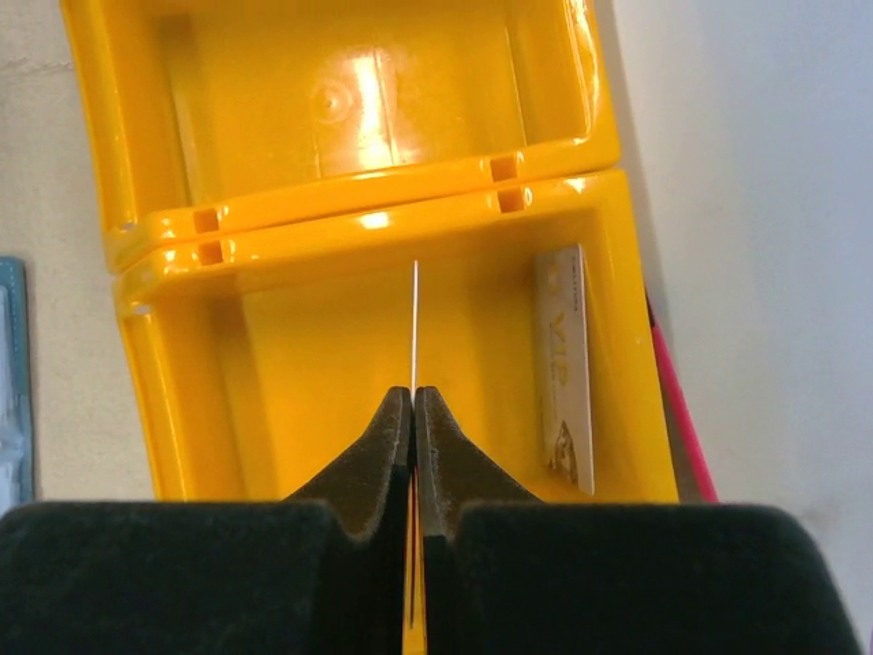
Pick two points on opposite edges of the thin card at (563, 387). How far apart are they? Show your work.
Physical size ≈ 8.3 cm
Edges: (556, 251), (568, 480)
Size in pixels = √((568 - 556)² + (480 - 251)²) = 229 px
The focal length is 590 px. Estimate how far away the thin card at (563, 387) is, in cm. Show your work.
Distance from the camera = focal length × physical size / size in pixels = 590 × 8.3 / 229 = 21.4 cm
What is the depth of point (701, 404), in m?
0.22
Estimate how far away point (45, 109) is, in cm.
24.9
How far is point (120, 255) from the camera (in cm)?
20.0
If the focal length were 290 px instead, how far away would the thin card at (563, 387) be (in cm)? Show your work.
Distance from the camera = focal length × physical size / size in pixels = 290 × 8.3 / 229 = 10.5 cm
